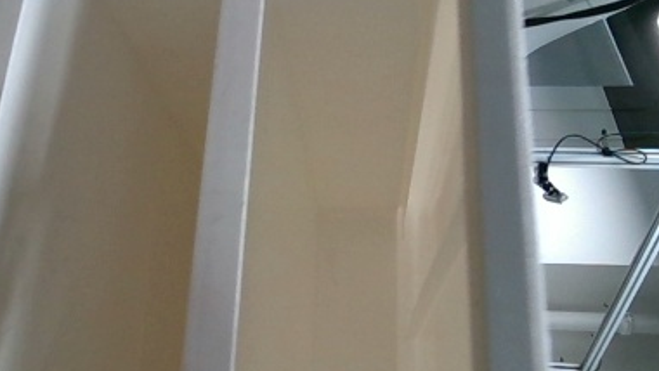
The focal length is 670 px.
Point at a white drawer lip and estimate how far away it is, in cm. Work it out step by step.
Pixel: (229, 260)
Endpoints: (196, 230), (244, 234)
Span in pixels = √((244 - 196)² + (234 - 230)²) = 48 px
Real span ≈ 1.2 cm
Distance from the camera = focal length × real span / span in pixels = 670 × 1.2 / 48 = 16.8 cm
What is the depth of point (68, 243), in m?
0.22
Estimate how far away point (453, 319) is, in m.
0.17
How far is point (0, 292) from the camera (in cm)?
18.3
